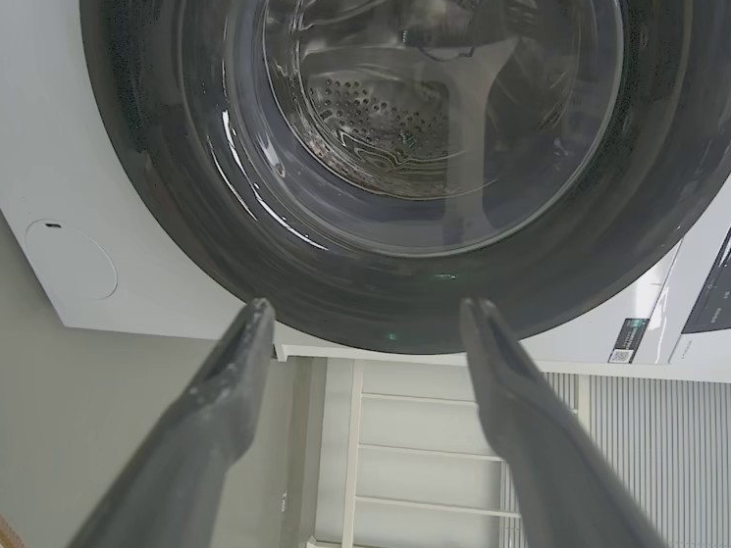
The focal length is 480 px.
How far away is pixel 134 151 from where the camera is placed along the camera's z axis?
42.9 centimetres

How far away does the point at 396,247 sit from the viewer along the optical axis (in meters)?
0.49

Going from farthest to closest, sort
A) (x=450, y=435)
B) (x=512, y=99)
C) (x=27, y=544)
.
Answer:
(x=450, y=435) > (x=27, y=544) > (x=512, y=99)

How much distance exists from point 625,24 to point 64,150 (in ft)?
1.72

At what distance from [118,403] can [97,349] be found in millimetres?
111

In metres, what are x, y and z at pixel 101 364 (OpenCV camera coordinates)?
(-0.422, 0.145, 0.774)

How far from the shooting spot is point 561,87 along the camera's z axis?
0.40 m

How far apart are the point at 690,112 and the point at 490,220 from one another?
7.07 inches

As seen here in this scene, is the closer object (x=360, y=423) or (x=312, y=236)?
(x=312, y=236)

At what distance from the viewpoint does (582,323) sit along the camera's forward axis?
1.666 ft

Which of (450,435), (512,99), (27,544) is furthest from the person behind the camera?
(450,435)

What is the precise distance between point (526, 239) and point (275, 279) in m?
0.24

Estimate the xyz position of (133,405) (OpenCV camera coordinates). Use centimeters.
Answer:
(-41.1, 23.4, 85.7)

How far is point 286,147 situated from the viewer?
0.47 metres

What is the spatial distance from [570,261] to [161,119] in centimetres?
37.8

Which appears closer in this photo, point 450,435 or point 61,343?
point 61,343

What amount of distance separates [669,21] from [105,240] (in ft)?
1.89

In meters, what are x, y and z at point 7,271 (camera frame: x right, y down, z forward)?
(-0.445, -0.004, 0.600)

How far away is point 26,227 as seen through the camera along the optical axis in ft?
1.86

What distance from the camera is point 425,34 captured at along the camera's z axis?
16.76 inches

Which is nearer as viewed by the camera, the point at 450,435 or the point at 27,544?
the point at 27,544

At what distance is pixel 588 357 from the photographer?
0.54 m

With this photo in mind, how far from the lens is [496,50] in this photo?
41.4 cm
